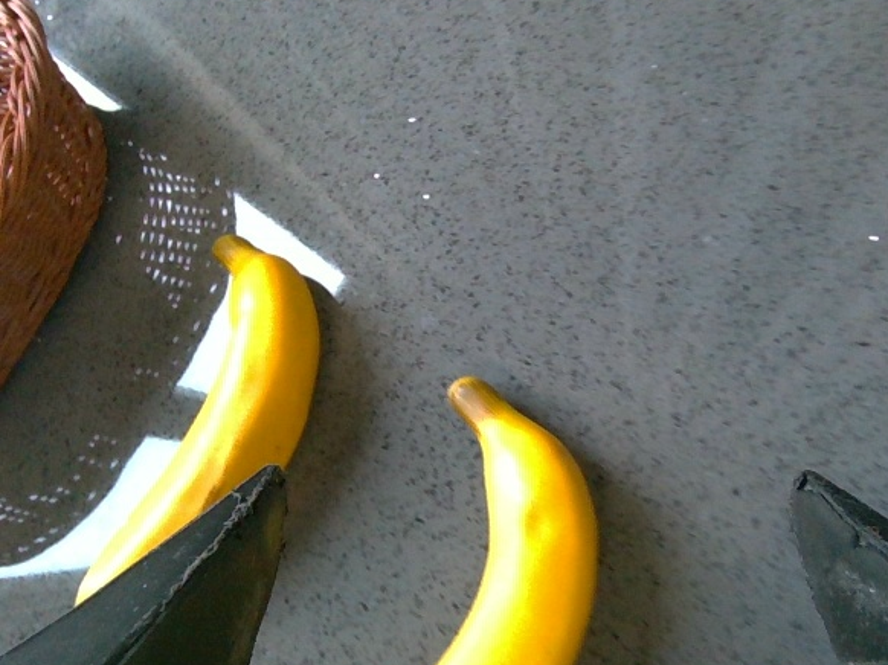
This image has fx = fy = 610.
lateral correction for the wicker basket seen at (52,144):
left
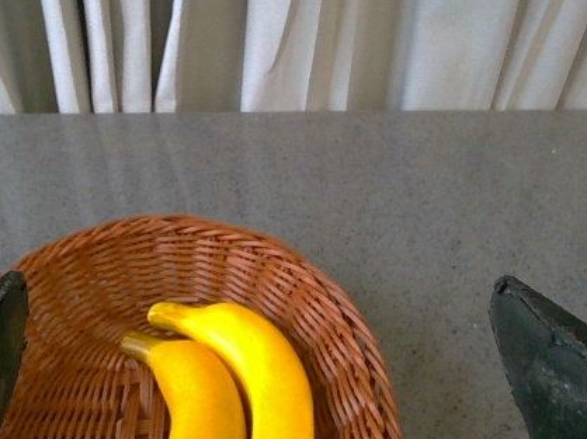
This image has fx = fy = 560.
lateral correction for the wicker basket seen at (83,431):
left
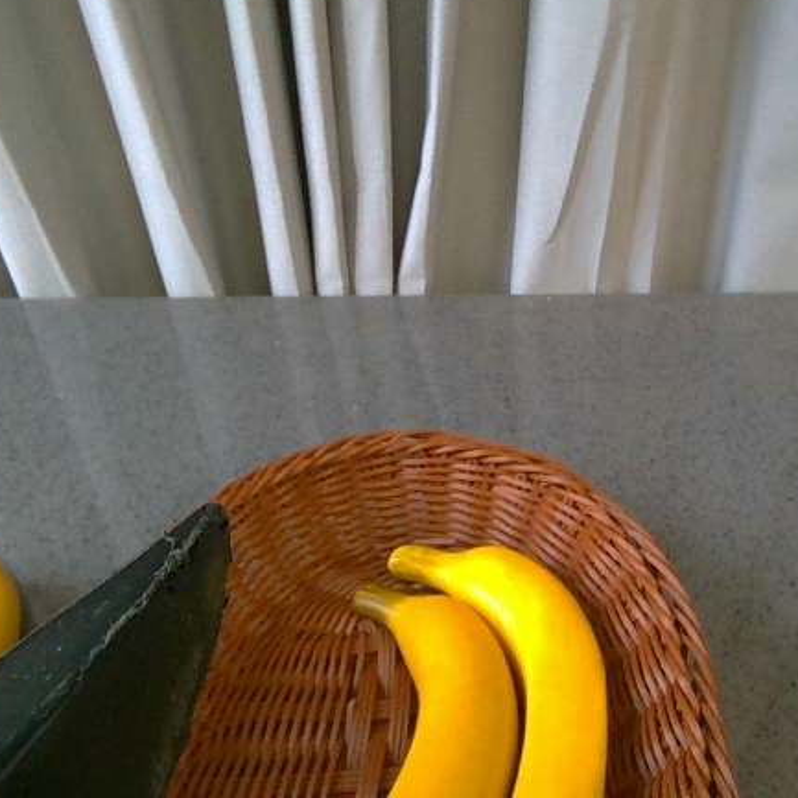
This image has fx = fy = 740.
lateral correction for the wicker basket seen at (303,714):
left
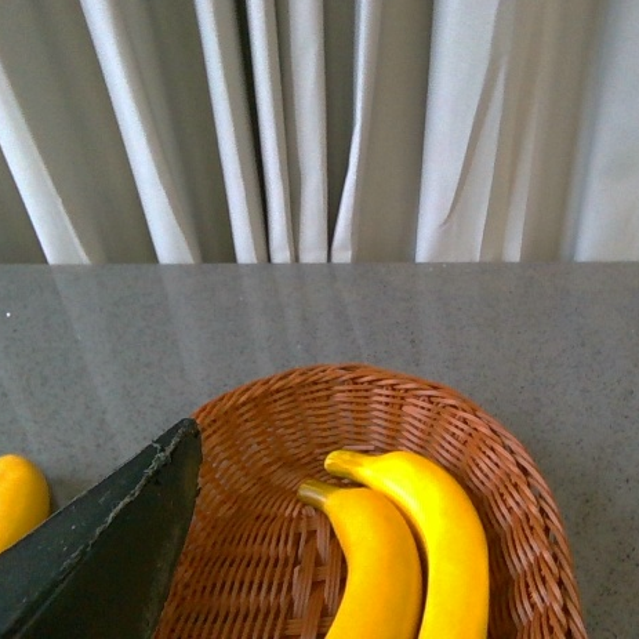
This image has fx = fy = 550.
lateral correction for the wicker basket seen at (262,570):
left
